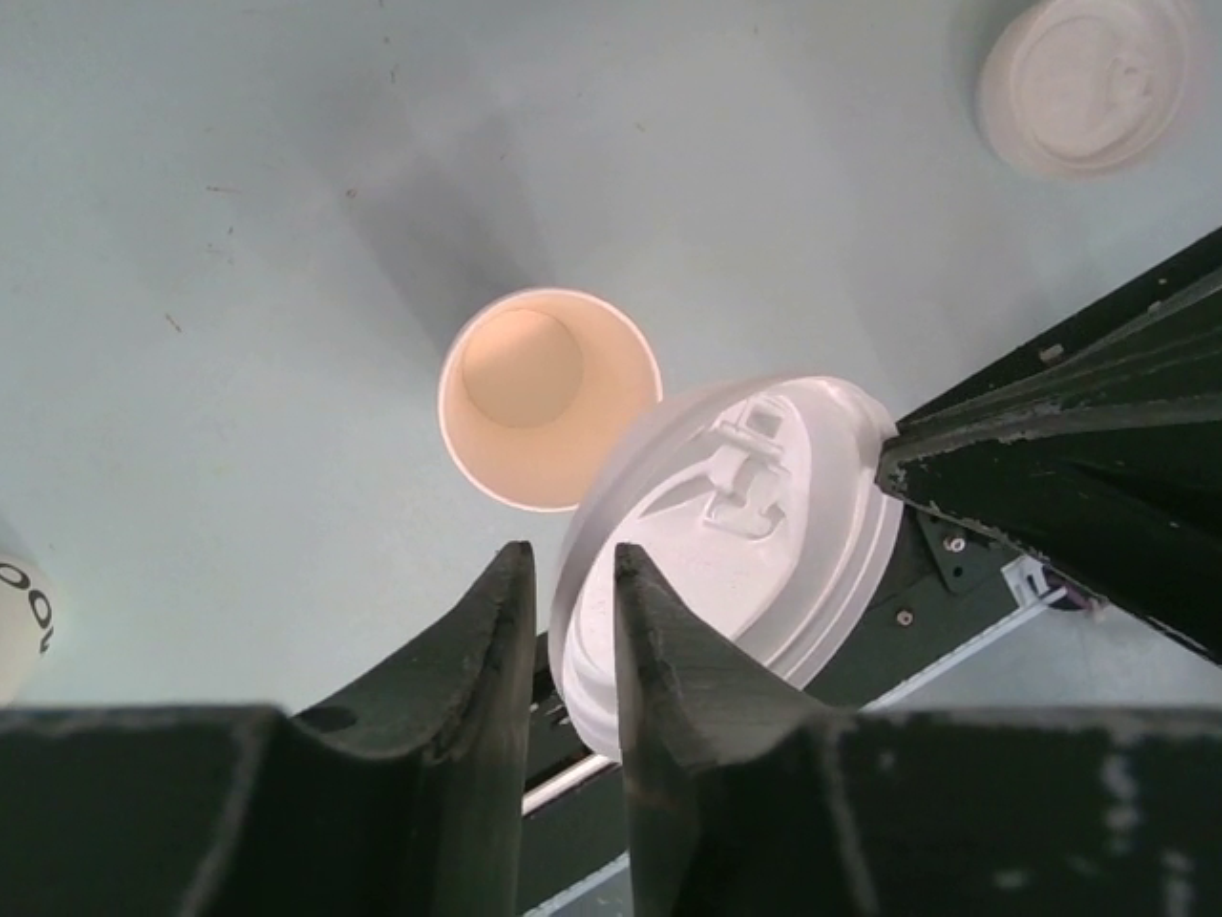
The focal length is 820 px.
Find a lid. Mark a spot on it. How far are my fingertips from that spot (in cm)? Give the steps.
Where the fingertips would meet: at (572, 560), depth ~ 14.9 cm
Lid: at (1091, 75), depth ~ 40.7 cm
Ahead = object depth - fingertip depth = 40.7 - 14.9 = 25.8 cm
Right of the fingertips ~ 25.7 cm
Down from the fingertips ~ -21.1 cm
Straight-line distance = sqrt(ahead**2 + right**2 + down**2) = sqrt(25.8**2 + 25.7**2 + (-21.1)**2) = 42.1 cm
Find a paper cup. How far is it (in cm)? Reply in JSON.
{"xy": [550, 373], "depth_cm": 42.5}
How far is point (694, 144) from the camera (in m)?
0.41
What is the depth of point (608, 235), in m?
0.42
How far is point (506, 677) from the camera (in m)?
0.09
